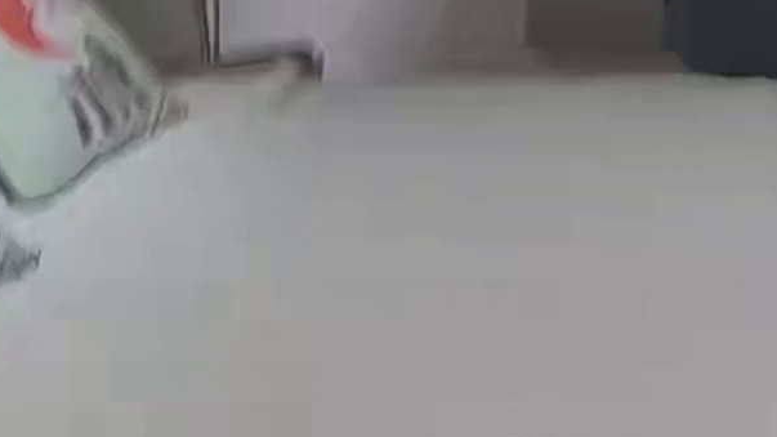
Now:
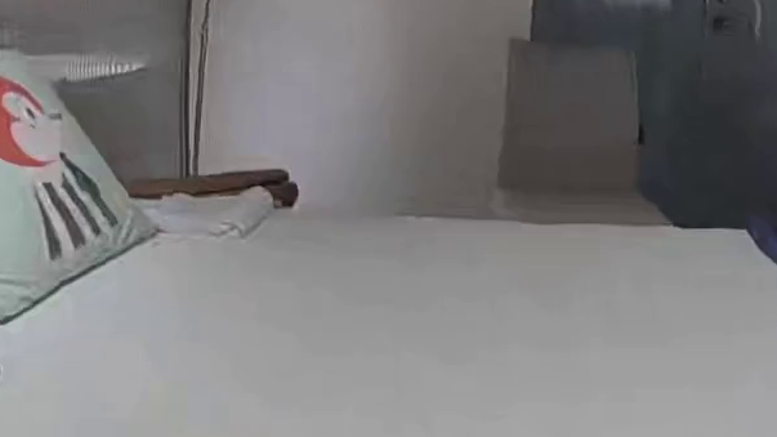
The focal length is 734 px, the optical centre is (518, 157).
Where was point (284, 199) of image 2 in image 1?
[310, 71]
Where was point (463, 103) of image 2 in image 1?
out of view
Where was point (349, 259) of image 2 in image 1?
[383, 125]
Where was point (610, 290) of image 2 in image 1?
[648, 144]
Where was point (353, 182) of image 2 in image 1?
[380, 47]
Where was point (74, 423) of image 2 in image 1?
[119, 302]
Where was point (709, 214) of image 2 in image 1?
[741, 68]
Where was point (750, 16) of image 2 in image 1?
out of view
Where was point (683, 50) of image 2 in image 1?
out of view
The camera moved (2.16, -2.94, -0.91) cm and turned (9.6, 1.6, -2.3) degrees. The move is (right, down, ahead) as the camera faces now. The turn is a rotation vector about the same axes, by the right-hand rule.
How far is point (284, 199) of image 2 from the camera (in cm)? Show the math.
Same point in image 1: (310, 71)
Lens distortion: too large to triangulate
Estimated depth ≈ 184.2 cm
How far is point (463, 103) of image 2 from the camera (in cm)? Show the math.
Same point in image 1: out of view, so can't triangulate
Estimated depth ≈ 285.8 cm
